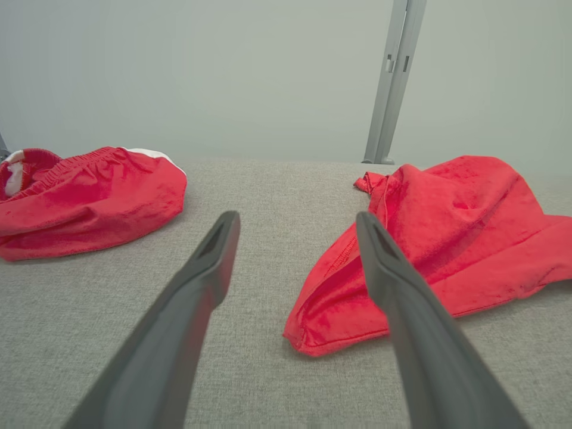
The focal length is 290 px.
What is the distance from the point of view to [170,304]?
2.69 inches

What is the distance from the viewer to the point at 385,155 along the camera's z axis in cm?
80.3

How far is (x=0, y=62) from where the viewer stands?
0.639 metres

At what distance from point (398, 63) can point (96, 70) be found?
710 mm

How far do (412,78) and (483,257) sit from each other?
0.599m

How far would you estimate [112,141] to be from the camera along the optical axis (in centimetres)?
75.6

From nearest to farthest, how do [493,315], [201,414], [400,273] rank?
[400,273] < [201,414] < [493,315]

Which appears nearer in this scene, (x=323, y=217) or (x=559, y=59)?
(x=323, y=217)

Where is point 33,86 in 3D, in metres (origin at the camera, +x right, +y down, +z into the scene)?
(-0.609, -0.308, 0.672)

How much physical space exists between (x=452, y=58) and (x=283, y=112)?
422mm

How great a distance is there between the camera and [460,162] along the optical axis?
328mm

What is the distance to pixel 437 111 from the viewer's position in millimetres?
735

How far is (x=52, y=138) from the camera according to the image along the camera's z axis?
2.453 ft

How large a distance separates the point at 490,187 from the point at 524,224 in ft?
0.143

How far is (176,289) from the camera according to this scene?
72 millimetres

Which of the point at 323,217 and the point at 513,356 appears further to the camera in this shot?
the point at 323,217

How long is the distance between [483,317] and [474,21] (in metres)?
0.707

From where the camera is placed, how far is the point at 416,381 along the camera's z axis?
6.1 cm

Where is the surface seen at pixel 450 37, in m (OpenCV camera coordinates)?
(0.380, -0.407, 0.641)

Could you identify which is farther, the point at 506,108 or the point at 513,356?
the point at 506,108

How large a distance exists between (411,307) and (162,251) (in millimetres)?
241

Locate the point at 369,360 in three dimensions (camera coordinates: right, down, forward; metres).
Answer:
(0.055, 0.097, 0.193)

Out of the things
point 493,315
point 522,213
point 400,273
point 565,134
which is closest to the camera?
point 400,273
